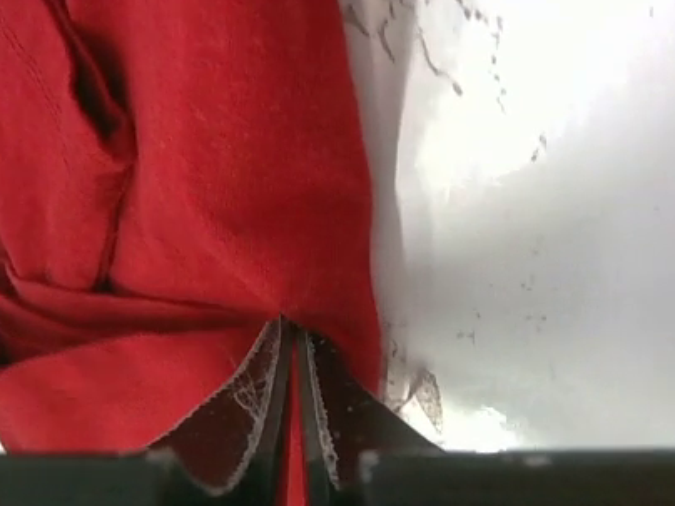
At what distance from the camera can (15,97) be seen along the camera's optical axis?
0.175m

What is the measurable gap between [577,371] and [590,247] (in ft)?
0.081

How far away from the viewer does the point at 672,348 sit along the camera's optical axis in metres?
0.107

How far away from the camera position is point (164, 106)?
0.131 metres

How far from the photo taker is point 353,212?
0.423ft

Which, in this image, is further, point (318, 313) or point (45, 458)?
point (318, 313)

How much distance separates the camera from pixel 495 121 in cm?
10.9

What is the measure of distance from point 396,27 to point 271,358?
62mm

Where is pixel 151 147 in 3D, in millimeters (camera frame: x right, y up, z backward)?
(-41, 23, -143)

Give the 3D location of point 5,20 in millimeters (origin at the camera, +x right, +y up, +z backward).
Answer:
(-87, 61, -165)

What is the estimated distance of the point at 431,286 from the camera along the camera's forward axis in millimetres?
132

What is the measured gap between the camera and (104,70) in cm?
15.4

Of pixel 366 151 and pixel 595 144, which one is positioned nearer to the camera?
pixel 595 144

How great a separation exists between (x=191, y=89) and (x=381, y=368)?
0.074 m

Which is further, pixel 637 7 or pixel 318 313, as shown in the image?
pixel 318 313

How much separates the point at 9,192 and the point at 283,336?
114mm

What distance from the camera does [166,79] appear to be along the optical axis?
5.02 inches

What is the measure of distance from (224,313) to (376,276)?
41 mm

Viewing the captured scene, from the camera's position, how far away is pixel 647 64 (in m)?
0.093

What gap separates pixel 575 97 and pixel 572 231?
22 millimetres

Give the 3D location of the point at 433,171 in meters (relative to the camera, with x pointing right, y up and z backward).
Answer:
(0.017, 0.015, -0.120)

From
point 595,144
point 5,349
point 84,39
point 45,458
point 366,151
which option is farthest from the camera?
point 5,349

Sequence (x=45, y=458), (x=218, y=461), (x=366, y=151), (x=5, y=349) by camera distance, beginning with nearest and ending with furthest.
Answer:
(x=45, y=458)
(x=218, y=461)
(x=366, y=151)
(x=5, y=349)
